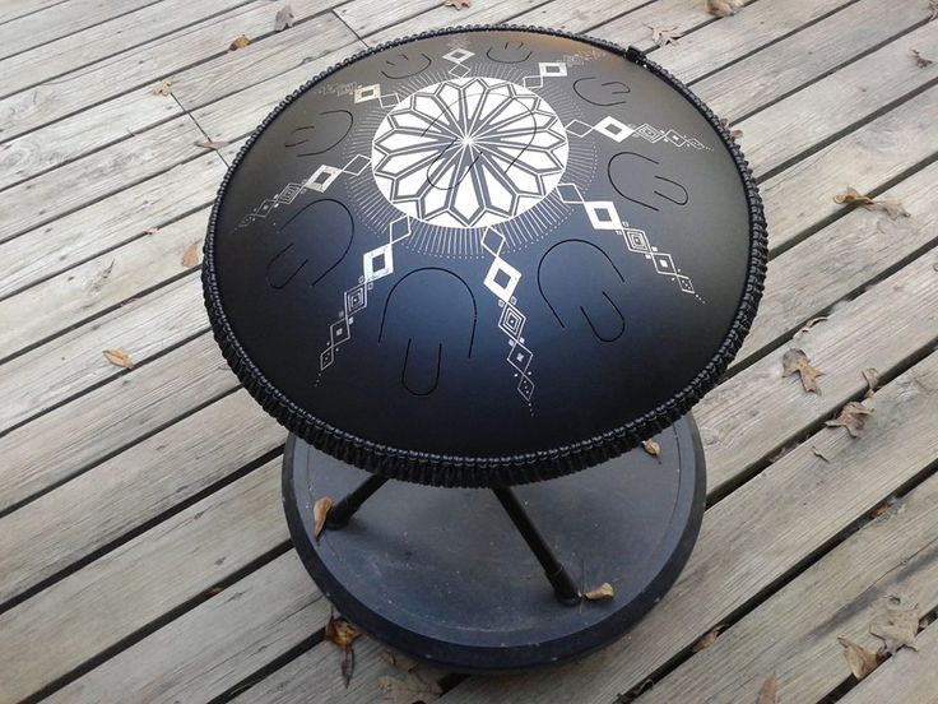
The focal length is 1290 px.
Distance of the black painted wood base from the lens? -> I'd say 1.55 metres.
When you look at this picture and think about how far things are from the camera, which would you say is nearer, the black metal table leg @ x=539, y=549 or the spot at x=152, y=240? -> The black metal table leg @ x=539, y=549.
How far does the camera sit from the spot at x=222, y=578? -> About 1.64 metres from the camera.
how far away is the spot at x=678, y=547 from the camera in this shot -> The depth is 1.56 metres.
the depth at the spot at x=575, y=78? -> The camera is 1.36 metres from the spot at x=575, y=78.
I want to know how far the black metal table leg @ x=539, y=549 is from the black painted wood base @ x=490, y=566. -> Just about 0.12 metres.
